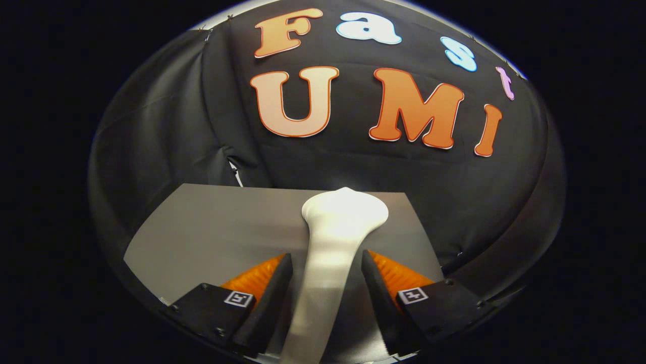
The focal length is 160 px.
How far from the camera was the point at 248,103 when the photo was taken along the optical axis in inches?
23.31

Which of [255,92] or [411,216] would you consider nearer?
[411,216]

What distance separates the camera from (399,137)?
60.1 cm

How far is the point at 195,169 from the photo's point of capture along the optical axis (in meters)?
0.564

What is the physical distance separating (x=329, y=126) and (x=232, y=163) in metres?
0.580

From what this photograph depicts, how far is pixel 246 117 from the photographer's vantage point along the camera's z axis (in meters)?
0.647

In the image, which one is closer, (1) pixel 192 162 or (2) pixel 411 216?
(2) pixel 411 216

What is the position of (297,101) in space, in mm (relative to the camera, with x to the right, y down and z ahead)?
(-125, -389, 575)

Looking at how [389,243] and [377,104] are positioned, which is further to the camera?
[377,104]

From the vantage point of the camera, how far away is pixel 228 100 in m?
0.548

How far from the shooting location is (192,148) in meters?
0.512

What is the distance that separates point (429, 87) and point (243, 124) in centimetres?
85.7

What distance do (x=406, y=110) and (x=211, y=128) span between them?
0.877 m

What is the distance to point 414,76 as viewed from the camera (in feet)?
1.381

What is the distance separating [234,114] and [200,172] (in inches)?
14.07

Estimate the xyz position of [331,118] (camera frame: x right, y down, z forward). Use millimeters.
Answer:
(17, -306, 610)

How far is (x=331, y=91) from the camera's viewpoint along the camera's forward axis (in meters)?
0.536

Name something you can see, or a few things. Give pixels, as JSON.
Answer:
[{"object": "grey table", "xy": [212, 222]}, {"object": "white garment steamer", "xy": [345, 215]}]
